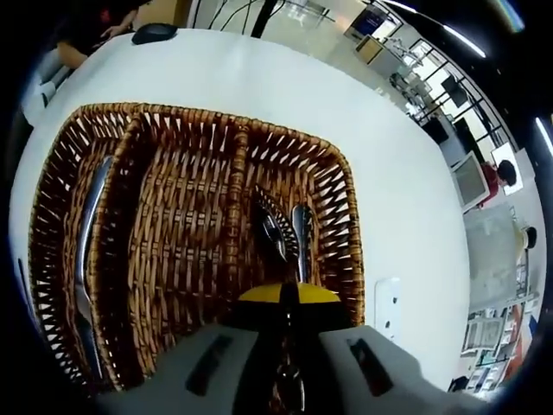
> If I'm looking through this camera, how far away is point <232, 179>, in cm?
10.4 cm
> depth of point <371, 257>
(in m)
0.194 m
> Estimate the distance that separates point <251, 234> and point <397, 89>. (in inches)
230.7 in
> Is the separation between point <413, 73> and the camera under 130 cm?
no
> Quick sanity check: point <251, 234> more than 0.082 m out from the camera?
yes
